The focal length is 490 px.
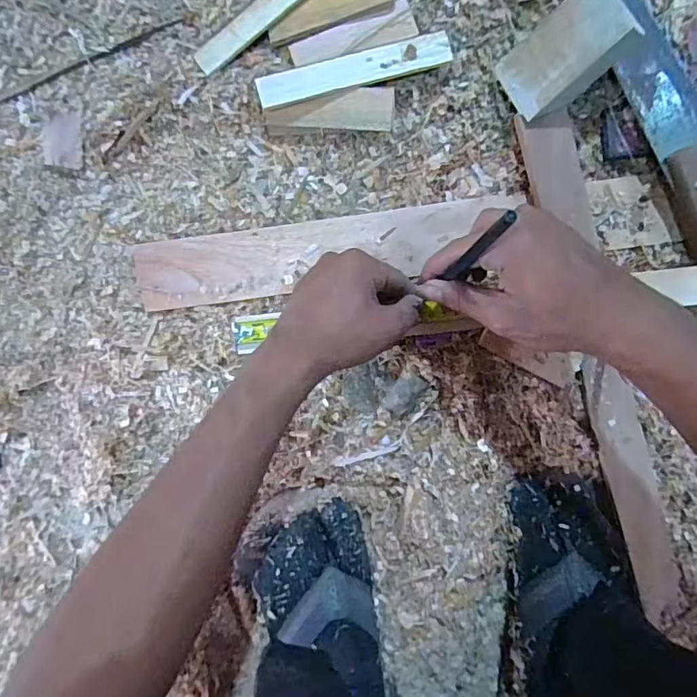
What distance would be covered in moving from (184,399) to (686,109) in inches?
18.14

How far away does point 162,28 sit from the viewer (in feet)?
1.306

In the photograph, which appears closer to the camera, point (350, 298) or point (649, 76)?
point (350, 298)

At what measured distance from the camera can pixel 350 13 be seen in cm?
38.4

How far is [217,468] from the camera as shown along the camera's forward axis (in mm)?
277

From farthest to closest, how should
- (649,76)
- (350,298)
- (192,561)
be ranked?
1. (649,76)
2. (350,298)
3. (192,561)

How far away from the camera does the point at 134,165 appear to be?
0.413 m

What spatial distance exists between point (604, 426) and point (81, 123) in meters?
0.499

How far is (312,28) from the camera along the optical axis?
1.270ft

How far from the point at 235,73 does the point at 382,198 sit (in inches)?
6.08

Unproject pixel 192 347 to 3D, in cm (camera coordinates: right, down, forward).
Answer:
(-13.0, -0.1, 40.7)

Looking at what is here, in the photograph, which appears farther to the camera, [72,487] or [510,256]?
[72,487]

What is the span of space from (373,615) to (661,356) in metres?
0.313

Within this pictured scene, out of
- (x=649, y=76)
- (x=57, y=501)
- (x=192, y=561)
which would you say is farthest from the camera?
(x=57, y=501)

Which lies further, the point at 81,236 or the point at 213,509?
the point at 81,236

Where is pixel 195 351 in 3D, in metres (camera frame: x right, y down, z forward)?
(-0.128, 0.003, 0.407)

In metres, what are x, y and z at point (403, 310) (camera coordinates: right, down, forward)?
(0.038, -0.027, 0.338)

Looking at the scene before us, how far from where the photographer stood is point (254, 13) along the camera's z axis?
0.389m

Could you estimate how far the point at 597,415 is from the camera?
40.7 centimetres

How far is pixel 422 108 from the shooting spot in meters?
0.397

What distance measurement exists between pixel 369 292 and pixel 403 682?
32.7 cm

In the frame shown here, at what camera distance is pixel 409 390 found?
39.6cm

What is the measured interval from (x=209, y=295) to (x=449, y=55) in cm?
26.9
